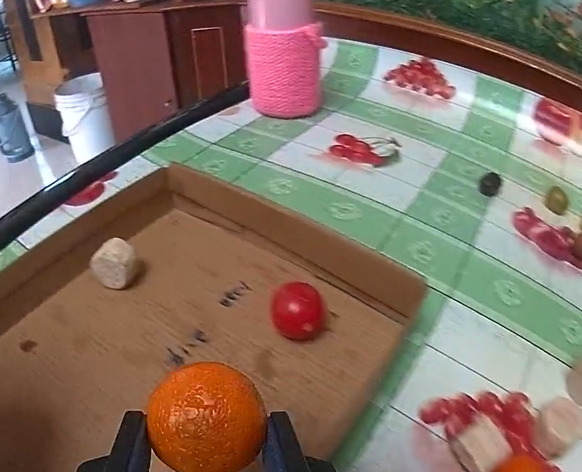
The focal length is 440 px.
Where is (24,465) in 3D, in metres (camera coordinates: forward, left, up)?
(0.159, 0.126, -0.109)

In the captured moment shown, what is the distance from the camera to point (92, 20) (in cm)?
138.3

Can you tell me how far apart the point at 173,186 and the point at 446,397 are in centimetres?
23.2

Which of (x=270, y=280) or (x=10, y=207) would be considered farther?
(x=10, y=207)

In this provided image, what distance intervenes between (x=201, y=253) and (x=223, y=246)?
15 mm

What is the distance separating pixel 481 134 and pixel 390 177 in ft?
0.572

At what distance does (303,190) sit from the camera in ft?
1.149

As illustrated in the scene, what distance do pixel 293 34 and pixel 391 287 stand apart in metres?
0.277

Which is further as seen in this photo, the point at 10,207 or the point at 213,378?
the point at 10,207

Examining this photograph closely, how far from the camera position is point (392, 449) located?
189 millimetres

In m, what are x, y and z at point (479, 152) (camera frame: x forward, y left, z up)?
(0.435, -0.206, 0.095)

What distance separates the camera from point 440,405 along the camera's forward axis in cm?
20.8

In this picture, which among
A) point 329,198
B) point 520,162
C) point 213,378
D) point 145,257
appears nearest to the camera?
point 213,378

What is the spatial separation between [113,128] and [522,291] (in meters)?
1.754

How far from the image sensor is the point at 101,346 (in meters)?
0.219

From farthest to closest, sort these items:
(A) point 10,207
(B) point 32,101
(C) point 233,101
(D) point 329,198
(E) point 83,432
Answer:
(B) point 32,101 → (A) point 10,207 → (C) point 233,101 → (D) point 329,198 → (E) point 83,432

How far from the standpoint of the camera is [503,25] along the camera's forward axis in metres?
0.997

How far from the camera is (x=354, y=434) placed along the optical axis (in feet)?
0.636

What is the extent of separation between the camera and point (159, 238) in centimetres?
29.5

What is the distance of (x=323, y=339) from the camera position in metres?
0.234

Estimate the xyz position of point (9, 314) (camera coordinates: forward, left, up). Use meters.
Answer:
(0.225, 0.173, -0.044)

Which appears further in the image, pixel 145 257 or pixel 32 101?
pixel 32 101

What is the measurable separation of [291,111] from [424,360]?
30.5 cm
